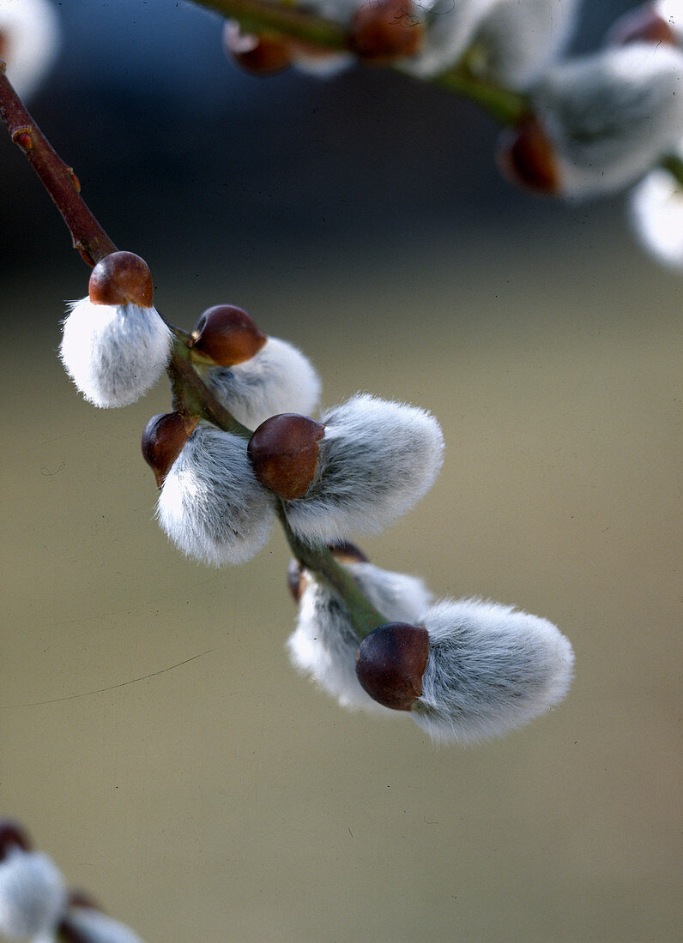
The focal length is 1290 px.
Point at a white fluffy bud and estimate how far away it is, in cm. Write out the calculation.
Location: (368, 470)
Endpoints: (302, 537), (425, 411)
Size in pixels = √((425 − 302)² + (537 − 411)²) = 176 px
Actual size ≈ 1.5 cm
Depth = focal length × actual size ÷ size in pixels = 1290 × 1.5 ÷ 176 = 11.0 cm
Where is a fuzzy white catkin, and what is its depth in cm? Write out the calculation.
Location: (489, 669)
Endpoints: (411, 710), (566, 639)
Size in pixels = √((566 − 411)² + (710 − 639)²) = 170 px
Actual size ≈ 1.4 cm
Depth = focal length × actual size ÷ size in pixels = 1290 × 1.4 ÷ 170 = 10.6 cm
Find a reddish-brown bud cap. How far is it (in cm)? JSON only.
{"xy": [286, 453], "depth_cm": 10.4}
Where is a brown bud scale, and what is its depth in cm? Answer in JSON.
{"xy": [394, 663], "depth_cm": 10.4}
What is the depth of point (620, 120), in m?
0.13
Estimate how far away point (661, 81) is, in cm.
12.7
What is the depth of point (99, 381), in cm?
10.6
